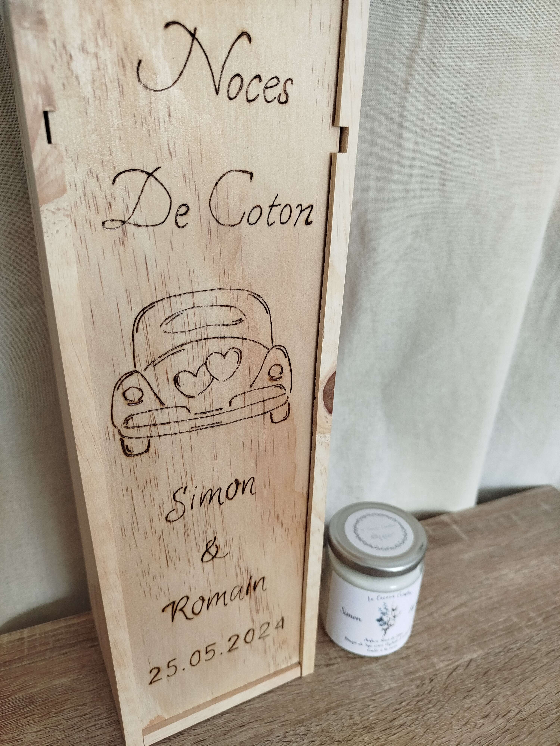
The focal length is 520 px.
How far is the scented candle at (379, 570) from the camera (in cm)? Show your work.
Endpoints: (380, 502), (361, 654)
Real size ≈ 9.7 cm
Size in the image = √((380 - 361)² + (654 - 502)²) = 153 px
Depth = focal length · real size / size in the image = 520 · 9.7 / 153 = 33.0 cm
